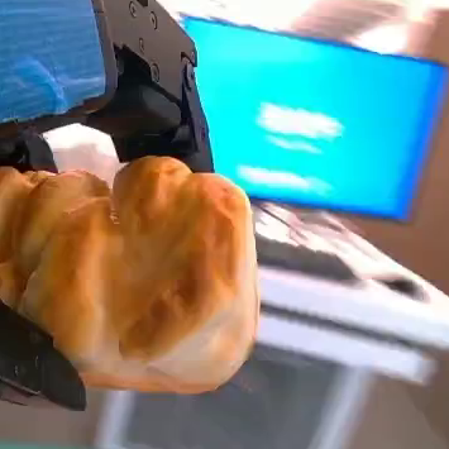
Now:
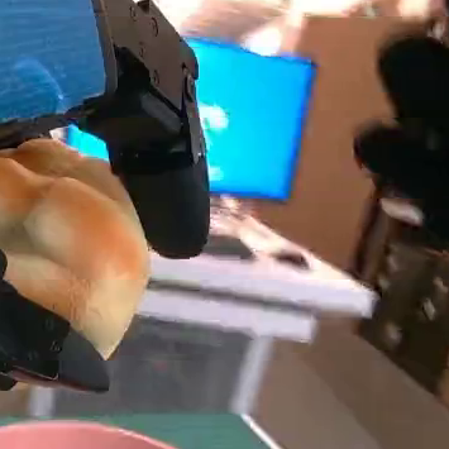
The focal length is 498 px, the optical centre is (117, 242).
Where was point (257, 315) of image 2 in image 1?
[355, 346]
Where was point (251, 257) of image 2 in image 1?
[351, 280]
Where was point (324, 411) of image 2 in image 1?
out of view
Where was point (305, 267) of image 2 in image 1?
[416, 296]
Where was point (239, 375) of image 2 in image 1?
[329, 408]
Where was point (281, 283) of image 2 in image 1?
[385, 312]
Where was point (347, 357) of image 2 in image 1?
out of view
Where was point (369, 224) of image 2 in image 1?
out of view
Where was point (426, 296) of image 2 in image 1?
out of view
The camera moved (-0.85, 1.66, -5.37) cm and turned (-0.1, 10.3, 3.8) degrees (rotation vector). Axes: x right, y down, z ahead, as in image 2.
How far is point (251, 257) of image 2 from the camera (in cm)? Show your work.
Match in image 1: (351, 280)
Lens distortion: small
Corrected for the turn = (351, 280) rotated by (0.1, -10.3, -3.8) degrees = (251, 265)
Parallax in y = 265 − 257 = 8 px, too small to triangulate
Estimated depth ≈ 116.4 cm
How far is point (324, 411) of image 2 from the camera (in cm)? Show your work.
Match in image 1: out of view, so can't triangulate
Estimated depth ≈ 209.0 cm
